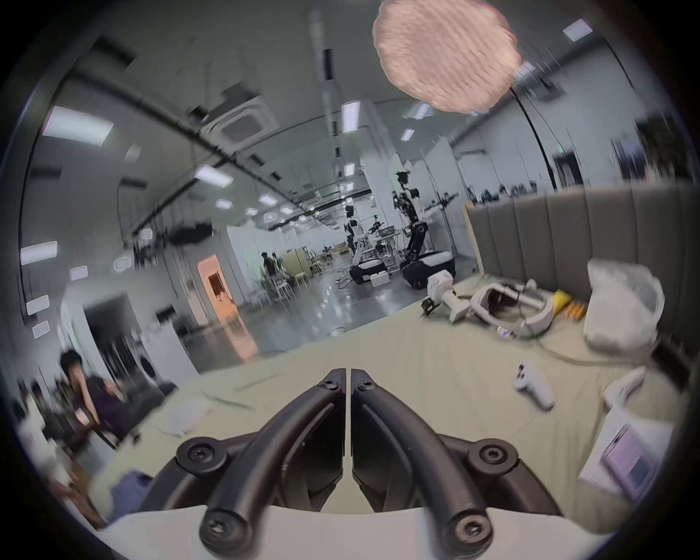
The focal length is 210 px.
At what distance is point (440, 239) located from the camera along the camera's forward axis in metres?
3.607

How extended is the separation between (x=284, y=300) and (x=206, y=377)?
14.962 feet

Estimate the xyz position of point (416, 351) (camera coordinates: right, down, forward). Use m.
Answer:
(0.209, 0.226, 0.611)

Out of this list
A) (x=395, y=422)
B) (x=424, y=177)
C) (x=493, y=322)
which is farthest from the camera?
(x=424, y=177)

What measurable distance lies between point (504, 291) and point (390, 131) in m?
7.176

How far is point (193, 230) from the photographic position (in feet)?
17.550

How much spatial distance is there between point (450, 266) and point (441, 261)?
155 millimetres

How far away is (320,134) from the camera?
559.8 centimetres

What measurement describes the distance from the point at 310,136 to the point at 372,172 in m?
2.451

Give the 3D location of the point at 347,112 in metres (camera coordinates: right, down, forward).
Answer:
(-0.054, -3.333, 3.251)

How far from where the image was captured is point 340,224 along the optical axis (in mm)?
7476

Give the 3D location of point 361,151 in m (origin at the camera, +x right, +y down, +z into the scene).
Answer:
(0.339, -3.781, 5.351)

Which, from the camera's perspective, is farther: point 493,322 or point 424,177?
point 424,177

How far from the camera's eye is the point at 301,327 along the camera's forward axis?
284.7 centimetres

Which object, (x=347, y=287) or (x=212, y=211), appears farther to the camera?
(x=212, y=211)

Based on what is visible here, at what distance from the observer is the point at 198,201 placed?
18.604ft

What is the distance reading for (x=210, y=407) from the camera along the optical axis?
616 millimetres

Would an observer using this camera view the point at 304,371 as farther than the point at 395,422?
Yes

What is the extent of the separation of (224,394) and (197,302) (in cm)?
728.8

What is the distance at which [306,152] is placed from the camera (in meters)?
6.273

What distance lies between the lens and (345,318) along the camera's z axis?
2.594m

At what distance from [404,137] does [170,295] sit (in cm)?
977.7

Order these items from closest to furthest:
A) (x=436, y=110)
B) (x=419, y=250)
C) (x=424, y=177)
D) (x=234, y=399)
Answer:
(x=234, y=399)
(x=419, y=250)
(x=424, y=177)
(x=436, y=110)
